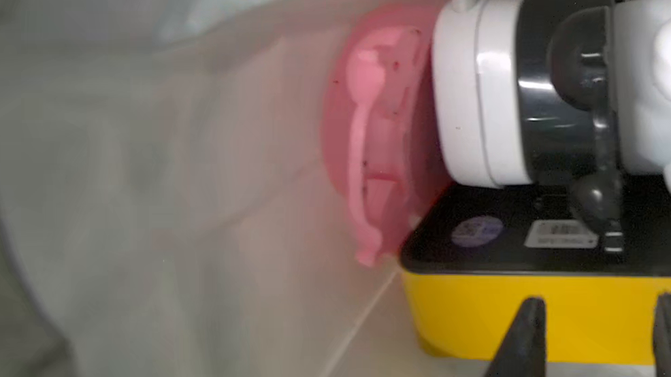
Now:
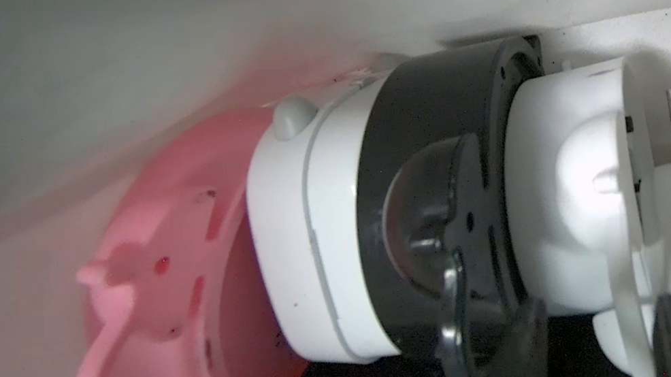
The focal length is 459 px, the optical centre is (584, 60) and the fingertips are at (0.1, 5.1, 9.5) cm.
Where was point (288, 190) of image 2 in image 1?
[463, 45]
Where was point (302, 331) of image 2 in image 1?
[458, 150]
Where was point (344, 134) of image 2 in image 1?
[502, 14]
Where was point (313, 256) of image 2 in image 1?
[476, 93]
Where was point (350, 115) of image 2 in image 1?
[505, 2]
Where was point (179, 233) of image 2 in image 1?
[403, 50]
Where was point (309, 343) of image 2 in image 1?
[460, 161]
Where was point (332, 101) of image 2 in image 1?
out of view
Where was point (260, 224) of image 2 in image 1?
[439, 67]
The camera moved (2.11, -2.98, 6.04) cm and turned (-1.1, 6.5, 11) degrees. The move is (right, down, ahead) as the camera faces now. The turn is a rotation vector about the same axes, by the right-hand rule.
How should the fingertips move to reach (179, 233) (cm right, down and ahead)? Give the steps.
Same point in image 1: (403, 50)
Lens distortion: small
Corrected for the turn = (403, 50) rotated by (1.1, -6.5, -11) degrees = (341, 82)
Disparity in x = 341 - 179 = 162 px
Pixels from centre = 341 - 584 = -243 px
Depth = (focal length · move right - pixels from centre · move ahead) / disparity = (459 · 2.11 - (-243) · 6.04) / 162 = (968.49 - (-1467.72)) / 162 = 2436.21 / 162 = 15.0 cm
Right of the camera ≈ -13.4 cm
Down from the camera ≈ 5.3 cm
From the fingertips = (right, down, depth) - fingertips = (-13.4, 5.3, 15.0) - (0.1, 5.1, 9.5) = (-13.5, 0.2, 5.5) cm
If I closed now, would that point be between the fingertips? no
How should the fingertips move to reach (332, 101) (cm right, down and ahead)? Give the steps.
Same point in image 1: out of view, so can't triangulate
Depth by eye ≈ 15.5 cm
Right of the camera = (x - centre x) · depth / focal length = (332 - 584) · 15.5 / 459 = -8.5 cm
Down from the camera = (y - centre y) · depth / focal length = (101 - 60) · 15.5 / 459 = 1.4 cm
From the fingertips = (right, down, depth) - fingertips = (-8.5, 1.4, 15.5) - (0.1, 5.1, 9.5) = (-8.6, -3.7, 6.0) cm
If I closed now, would that point be between the fingertips? no
